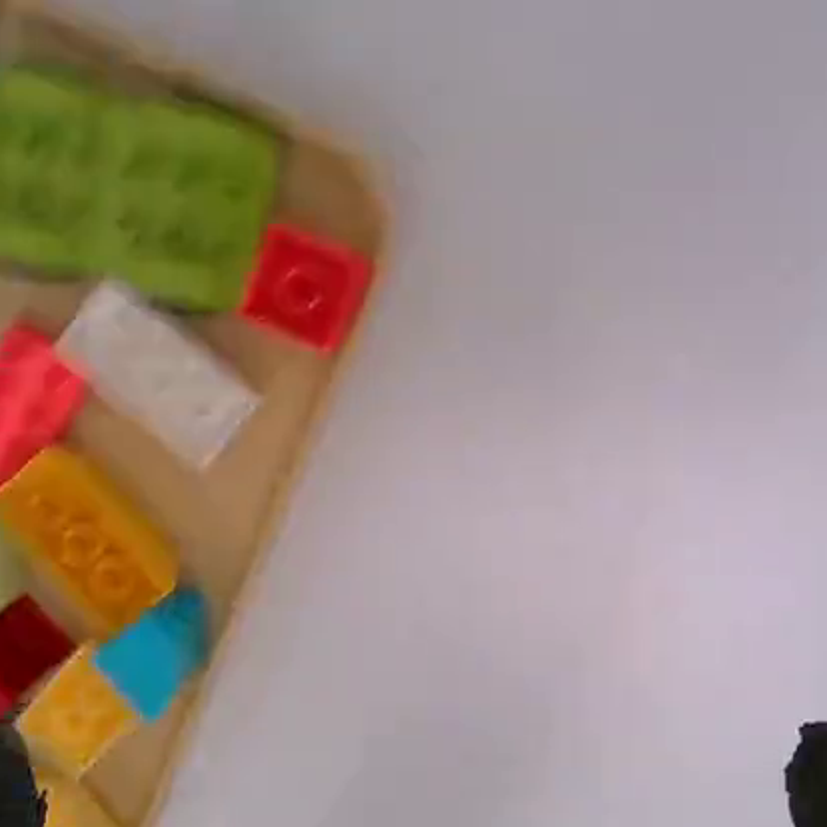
remaining TCP advance to the white brick located at (158, 372): 0.18 meters
remaining TCP advance to the yellow-orange brick located at (86, 536): 0.17 meters
remaining TCP advance to the red brick located at (306, 286): 0.18 meters
sideways and up-down end effector shift to the red brick located at (306, 286): 0.03 meters to the left, then 0.02 meters up
the white brick located at (158, 372) left-right relation to gripper: Left
the yellow-orange brick located at (86, 536) lateral offset from the jaws: 0.11 meters to the left
